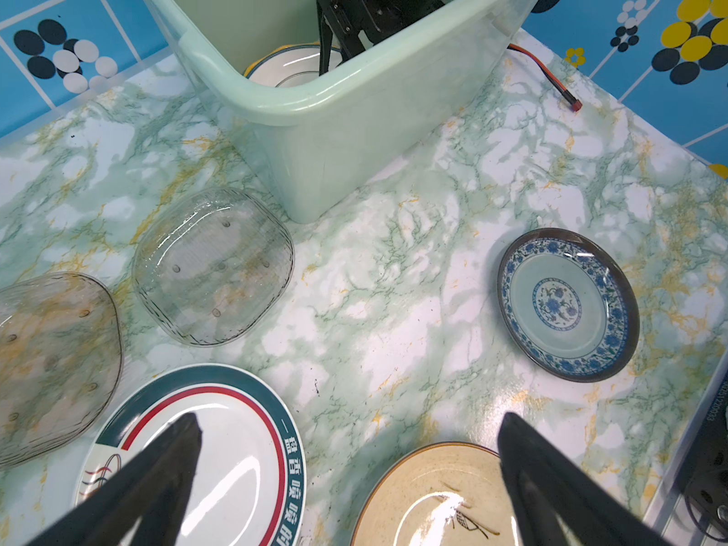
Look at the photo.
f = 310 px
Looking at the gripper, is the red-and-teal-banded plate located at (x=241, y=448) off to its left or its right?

The answer is left.

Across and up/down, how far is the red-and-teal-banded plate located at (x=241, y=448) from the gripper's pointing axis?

It's 9.0 centimeters to the left and 17.7 centimeters down.

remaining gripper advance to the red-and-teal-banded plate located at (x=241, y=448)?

Roughly 10.8 centimeters ahead of the tips.

